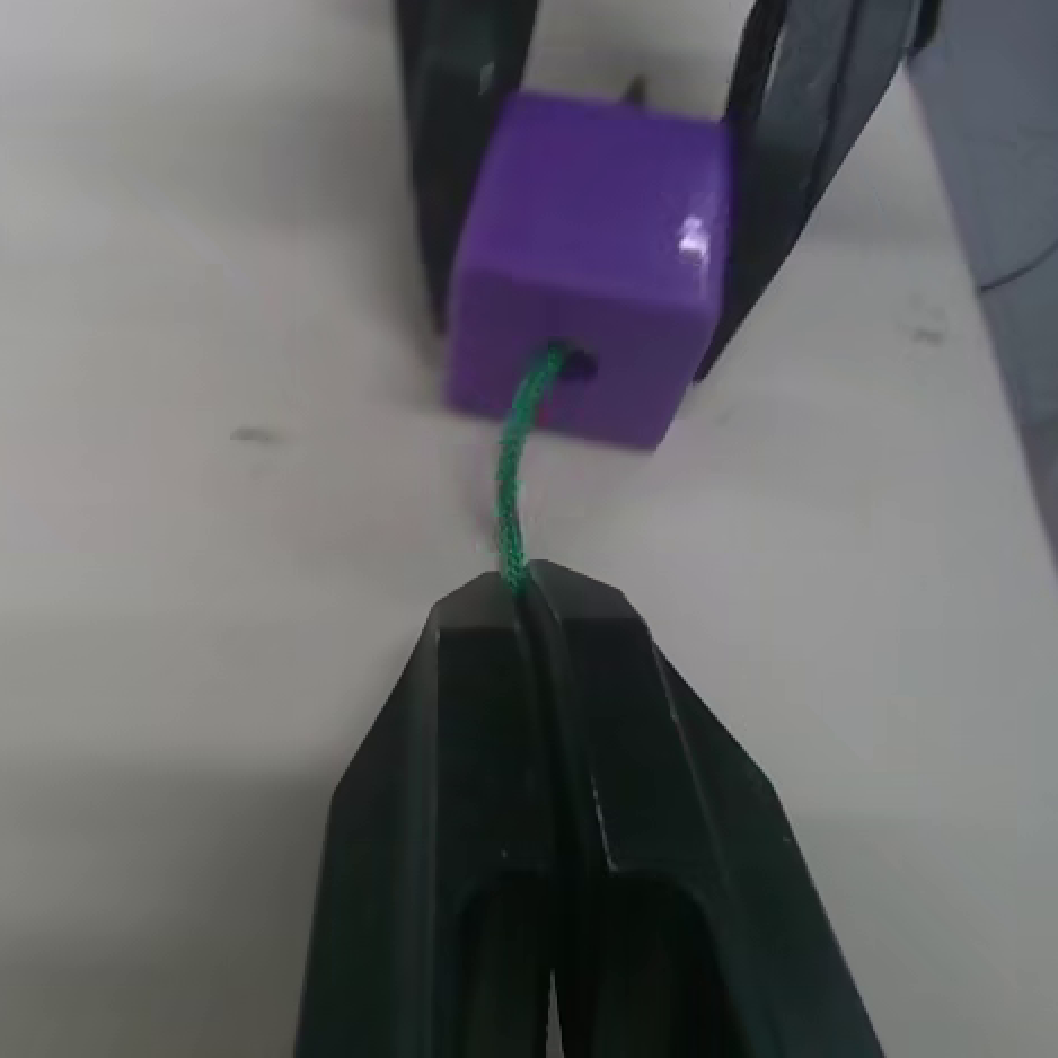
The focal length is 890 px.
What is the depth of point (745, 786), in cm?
6.6
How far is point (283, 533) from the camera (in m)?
0.109
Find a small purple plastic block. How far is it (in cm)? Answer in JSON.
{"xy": [598, 228], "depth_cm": 10.0}
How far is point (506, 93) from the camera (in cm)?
10.9
